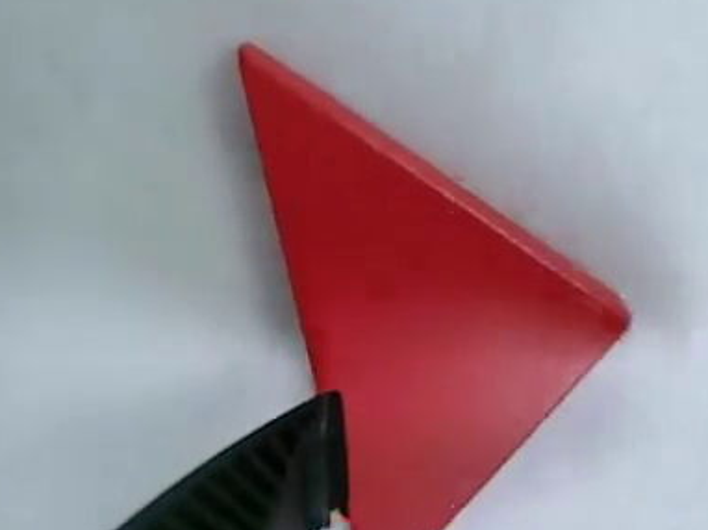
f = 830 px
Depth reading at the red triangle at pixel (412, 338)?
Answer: Approximately 126mm
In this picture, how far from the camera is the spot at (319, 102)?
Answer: Approximately 115mm
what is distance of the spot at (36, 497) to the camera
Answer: Approximately 147mm
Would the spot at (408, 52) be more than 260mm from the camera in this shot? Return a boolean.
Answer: False
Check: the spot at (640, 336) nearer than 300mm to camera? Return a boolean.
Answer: True
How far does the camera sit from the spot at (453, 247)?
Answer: Approximately 120mm
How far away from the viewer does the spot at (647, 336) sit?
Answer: Approximately 134mm
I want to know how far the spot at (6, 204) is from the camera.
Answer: Approximately 128mm
